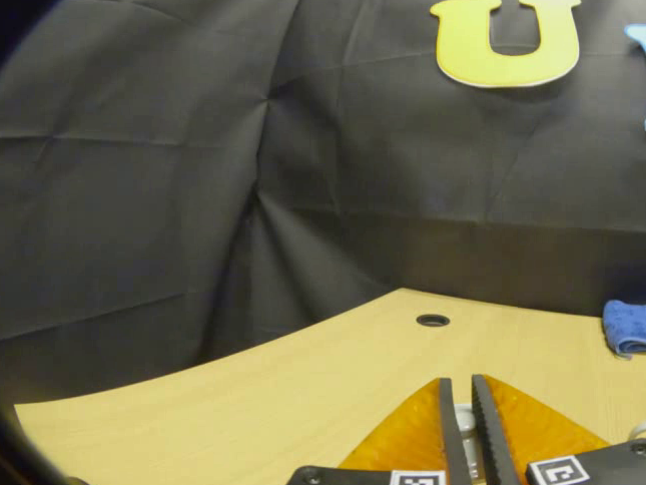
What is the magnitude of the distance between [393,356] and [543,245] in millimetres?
346

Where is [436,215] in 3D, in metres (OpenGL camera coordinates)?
(0.217, 0.059, -0.584)

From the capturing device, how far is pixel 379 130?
628mm

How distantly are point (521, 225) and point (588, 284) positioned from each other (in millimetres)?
177

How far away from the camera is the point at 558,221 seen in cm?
42.5

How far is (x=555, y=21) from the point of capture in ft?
1.17

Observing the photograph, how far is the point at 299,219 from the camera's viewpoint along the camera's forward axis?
0.80m

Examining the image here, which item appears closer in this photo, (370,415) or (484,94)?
(370,415)

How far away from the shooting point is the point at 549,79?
390 mm

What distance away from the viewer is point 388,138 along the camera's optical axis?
619 millimetres

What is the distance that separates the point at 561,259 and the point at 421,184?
0.31 metres

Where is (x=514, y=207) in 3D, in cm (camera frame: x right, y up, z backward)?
(33.0, 7.0, -47.8)

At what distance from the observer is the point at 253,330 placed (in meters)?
0.88

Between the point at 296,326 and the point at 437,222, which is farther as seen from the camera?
the point at 296,326

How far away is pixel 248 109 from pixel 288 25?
1.259ft

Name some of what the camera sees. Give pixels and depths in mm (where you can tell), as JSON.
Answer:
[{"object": "teapot lid", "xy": [466, 424]}, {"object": "table", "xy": [232, 416], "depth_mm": 243}]

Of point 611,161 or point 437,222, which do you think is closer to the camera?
point 611,161

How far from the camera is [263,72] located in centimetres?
77.7
